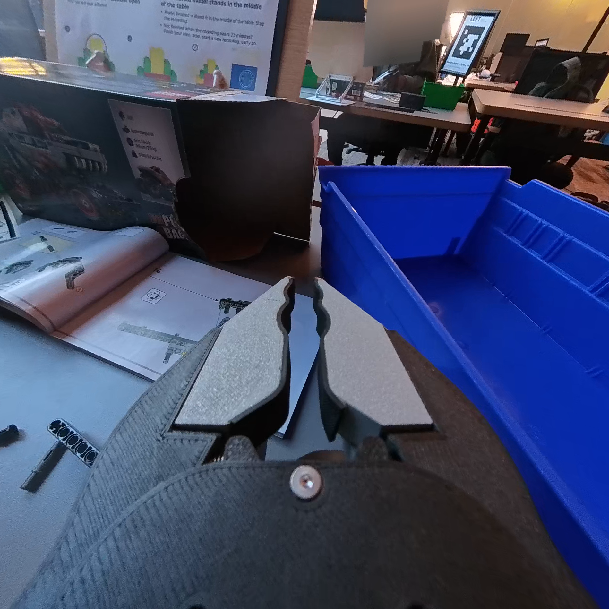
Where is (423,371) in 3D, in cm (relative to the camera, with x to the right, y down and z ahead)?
(3.6, 2.1, 7.9)

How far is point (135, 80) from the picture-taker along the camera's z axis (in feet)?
0.774

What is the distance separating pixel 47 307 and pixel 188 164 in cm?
15.3

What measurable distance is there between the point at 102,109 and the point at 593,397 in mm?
444

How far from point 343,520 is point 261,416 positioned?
0.030 metres

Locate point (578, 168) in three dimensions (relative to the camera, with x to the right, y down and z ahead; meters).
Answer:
(3.328, -1.641, 3.128)

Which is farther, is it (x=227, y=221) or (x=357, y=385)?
(x=227, y=221)

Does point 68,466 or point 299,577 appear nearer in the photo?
point 299,577

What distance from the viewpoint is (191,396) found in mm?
70

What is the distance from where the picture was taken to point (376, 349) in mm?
87

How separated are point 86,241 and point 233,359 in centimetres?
30.9

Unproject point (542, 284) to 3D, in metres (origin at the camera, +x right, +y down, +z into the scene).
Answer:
(0.225, -0.019, 0.244)

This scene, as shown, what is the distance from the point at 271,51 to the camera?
28.3 cm

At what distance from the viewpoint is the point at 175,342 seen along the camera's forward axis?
0.207 metres

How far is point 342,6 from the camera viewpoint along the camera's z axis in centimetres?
109.0

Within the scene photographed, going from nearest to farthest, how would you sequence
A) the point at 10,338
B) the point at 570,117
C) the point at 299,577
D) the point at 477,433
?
the point at 299,577, the point at 477,433, the point at 10,338, the point at 570,117

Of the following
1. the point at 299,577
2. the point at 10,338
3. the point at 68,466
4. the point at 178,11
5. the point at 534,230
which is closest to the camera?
the point at 299,577

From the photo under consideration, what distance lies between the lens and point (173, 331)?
21.4 cm

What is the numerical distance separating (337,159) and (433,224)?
84.22 inches

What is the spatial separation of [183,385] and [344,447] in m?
0.126

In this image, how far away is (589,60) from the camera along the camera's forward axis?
1.554m

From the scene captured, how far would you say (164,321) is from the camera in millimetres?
220

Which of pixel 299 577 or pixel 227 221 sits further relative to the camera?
pixel 227 221
